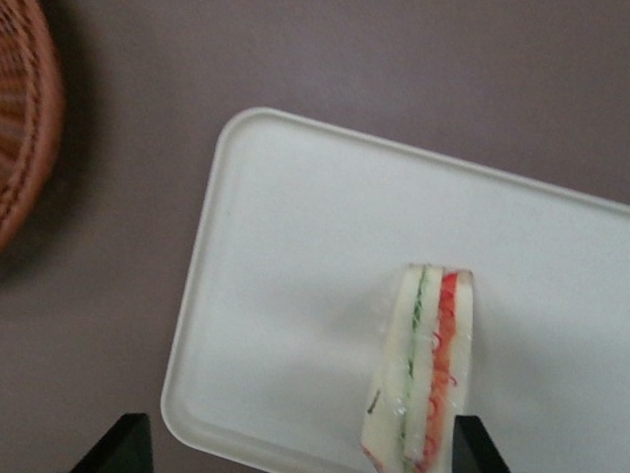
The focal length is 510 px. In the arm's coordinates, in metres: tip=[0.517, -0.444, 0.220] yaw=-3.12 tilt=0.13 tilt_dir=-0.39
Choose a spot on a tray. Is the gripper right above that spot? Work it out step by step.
Tray: pixel (612, 304)
Spot straight below the gripper: (361, 294)
Gap right in the image ≈ 0.177 m
Gap up in the image ≈ -0.006 m
Image right, in the arm's axes = (cos(yaw), sin(yaw)) = (cos(-3.12), sin(-3.12)) = (-1.000, -0.022)
Image up, in the arm's axes = (-sin(yaw), cos(yaw)) = (0.022, -1.000)
Move = gap right · image right + gap up · image up = 0.177 · (-1.000, -0.022) + (-0.006) · (0.022, -1.000) = (-0.177, 0.002) m
New position = tip + move = (0.517, -0.444) + (-0.177, 0.002) = (0.340, -0.442) m
Length of the move = √((-0.177)² + 0.002²) = 0.177 m
Lined up (within 0.02 m)? 0.177 ≥ 0.02, so no
